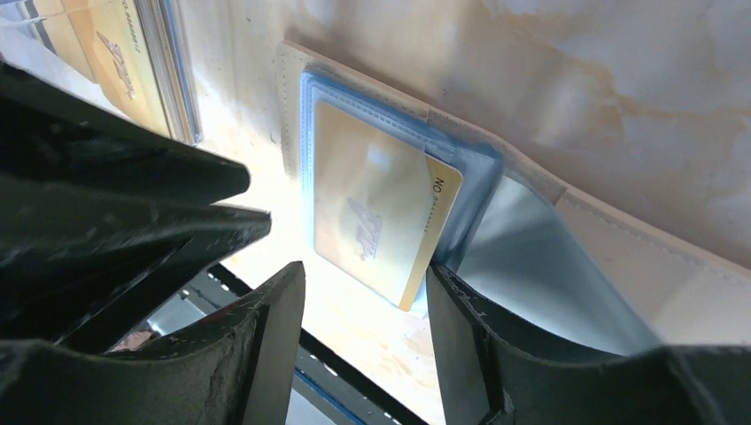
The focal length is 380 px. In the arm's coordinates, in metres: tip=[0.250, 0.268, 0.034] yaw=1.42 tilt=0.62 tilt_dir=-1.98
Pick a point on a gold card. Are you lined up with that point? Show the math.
Gold card: at (371, 212)
Spot straight below the gripper: (380, 251)
Error right in the picture ≈ -0.005 m
Error up in the picture ≈ 0.019 m
Picture right, in the arm's axes = (cos(yaw), sin(yaw)) = (cos(1.42), sin(1.42)) = (0.150, 0.989)
Picture up, in the arm's axes = (-sin(yaw), cos(yaw)) = (-0.989, 0.150)
Move = error right × picture right + error up × picture up = -0.005 × (0.150, 0.989) + 0.019 × (-0.989, 0.150) = (-0.020, -0.002) m
Goal = tip + move = (0.250, 0.268) + (-0.020, -0.002) = (0.230, 0.266) m
Length of the move = √((-0.020)² + (-0.002)²) = 0.02010 m
Lined up (within 0.02 m)? 0.02010 ≥ 0.02, so no
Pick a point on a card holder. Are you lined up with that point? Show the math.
Card holder: at (619, 239)
Spot straight below the gripper: (380, 251)
Error right in the picture ≈ 0.071 m
Error up in the picture ≈ 0.042 m
Picture right, in the arm's axes = (cos(yaw), sin(yaw)) = (cos(1.42), sin(1.42)) = (0.150, 0.989)
Picture up, in the arm's axes = (-sin(yaw), cos(yaw)) = (-0.989, 0.150)
Move = error right × picture right + error up × picture up = 0.071 × (0.150, 0.989) + 0.042 × (-0.989, 0.150) = (-0.031, 0.077) m
Goal = tip + move = (0.250, 0.268) + (-0.031, 0.077) = (0.219, 0.345) m
Length of the move = √((-0.031)² + 0.077²) = 0.083 m
Lined up (within 0.02 m)? 0.083 ≥ 0.02, so no
